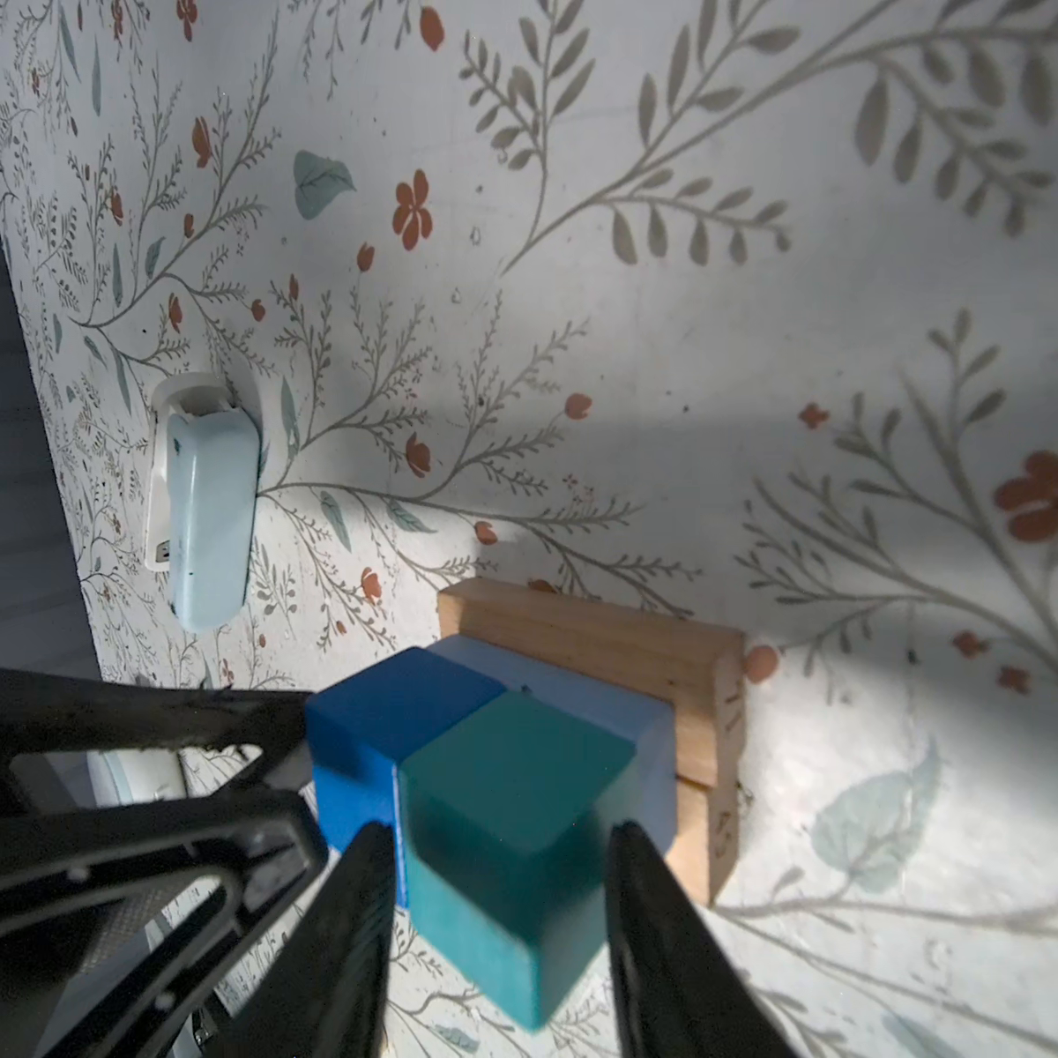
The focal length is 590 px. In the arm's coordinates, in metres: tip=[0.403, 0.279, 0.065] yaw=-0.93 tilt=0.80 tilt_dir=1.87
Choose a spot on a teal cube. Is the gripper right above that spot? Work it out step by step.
Teal cube: pixel (510, 777)
Where the gripper would land: (494, 855)
Error right in the picture ≈ 0.000 m
Error up in the picture ≈ 0.011 m
Picture right, in the arm's axes = (cos(yaw), sin(yaw)) = (cos(-0.93), sin(-0.93)) = (0.598, -0.802)
Picture up, in the arm's axes = (-sin(yaw), cos(yaw)) = (0.802, 0.598)
Move = error right × picture right + error up × picture up = 0.000 × (0.598, -0.802) + 0.011 × (0.802, 0.598) = (0.009, 0.007) m
Goal = tip + move = (0.403, 0.279) + (0.009, 0.007) = (0.412, 0.286) m
Distance to move = √(0.009² + 0.007²) = 0.011 m
Lined up (within 0.02 m)? 0.011 < 0.02, so yes
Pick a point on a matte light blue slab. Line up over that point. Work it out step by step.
Matte light blue slab: pixel (657, 777)
Where the gripper would land: (494, 855)
Error right in the picture ≈ 0.011 m
Error up in the picture ≈ 0.003 m
Picture right, in the arm's axes = (cos(yaw), sin(yaw)) = (cos(-0.93), sin(-0.93)) = (0.598, -0.802)
Picture up, in the arm's axes = (-sin(yaw), cos(yaw)) = (0.802, 0.598)
Move = error right × picture right + error up × picture up = 0.011 × (0.598, -0.802) + 0.003 × (0.802, 0.598) = (0.009, -0.007) m
Goal = tip + move = (0.403, 0.279) + (0.009, -0.007) = (0.412, 0.272) m
Distance to move = √(0.009² + (-0.007)²) = 0.011 m
Already lined up (within 0.02 m)? 0.011 < 0.02, so yes
